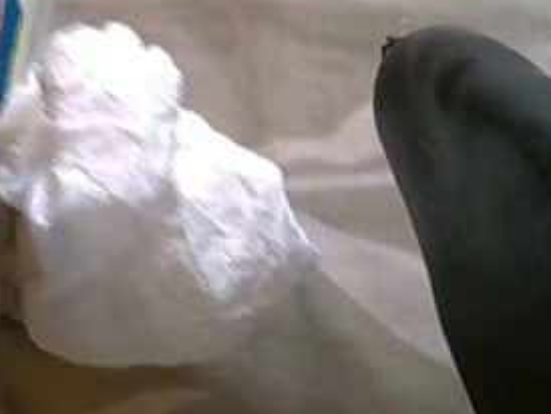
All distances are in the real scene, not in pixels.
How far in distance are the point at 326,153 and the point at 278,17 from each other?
2.9 cm

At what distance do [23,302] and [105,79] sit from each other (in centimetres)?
4.1

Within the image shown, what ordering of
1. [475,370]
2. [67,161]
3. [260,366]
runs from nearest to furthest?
1. [475,370]
2. [67,161]
3. [260,366]

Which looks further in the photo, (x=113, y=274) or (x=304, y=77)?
(x=304, y=77)

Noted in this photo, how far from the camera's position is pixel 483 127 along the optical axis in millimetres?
77

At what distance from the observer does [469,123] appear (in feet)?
0.261

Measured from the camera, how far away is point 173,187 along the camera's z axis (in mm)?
114

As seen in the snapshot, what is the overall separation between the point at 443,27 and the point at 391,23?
0.011 metres

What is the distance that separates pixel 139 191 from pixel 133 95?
0.015 m

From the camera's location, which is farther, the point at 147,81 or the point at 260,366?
the point at 260,366

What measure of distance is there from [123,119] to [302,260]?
0.040 metres

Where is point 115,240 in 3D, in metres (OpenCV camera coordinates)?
(-0.023, 0.005, 0.114)

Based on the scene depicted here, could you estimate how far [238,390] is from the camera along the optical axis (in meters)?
0.142

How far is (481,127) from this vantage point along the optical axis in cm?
7.7

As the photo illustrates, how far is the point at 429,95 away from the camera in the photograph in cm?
8.8

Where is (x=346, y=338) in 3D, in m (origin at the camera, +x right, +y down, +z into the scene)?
(0.012, 0.023, 0.144)

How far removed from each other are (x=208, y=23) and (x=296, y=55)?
18 mm

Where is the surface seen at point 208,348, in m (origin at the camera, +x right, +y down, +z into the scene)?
(-0.011, 0.022, 0.126)

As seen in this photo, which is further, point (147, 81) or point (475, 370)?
point (147, 81)

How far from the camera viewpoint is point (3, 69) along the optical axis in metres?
0.132

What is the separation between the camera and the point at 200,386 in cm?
14.1

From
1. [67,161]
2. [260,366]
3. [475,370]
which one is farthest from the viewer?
[260,366]

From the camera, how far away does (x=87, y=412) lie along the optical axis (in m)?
0.141
